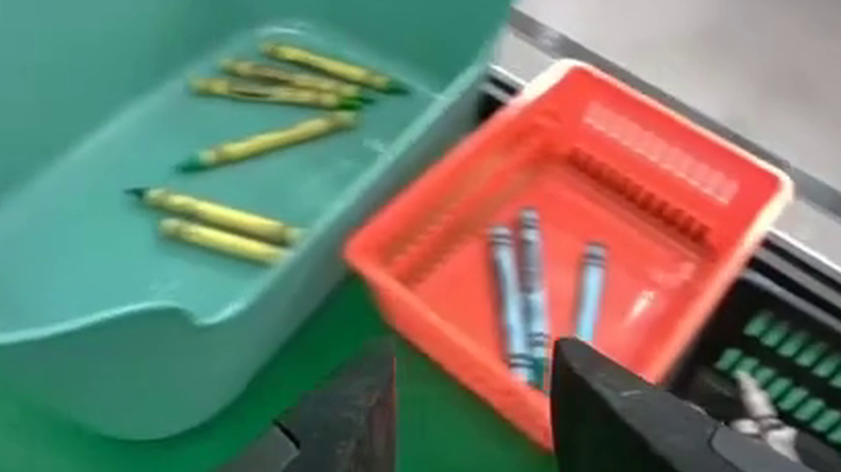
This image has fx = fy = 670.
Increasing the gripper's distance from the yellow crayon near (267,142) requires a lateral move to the right.
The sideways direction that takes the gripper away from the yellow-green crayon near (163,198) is right.
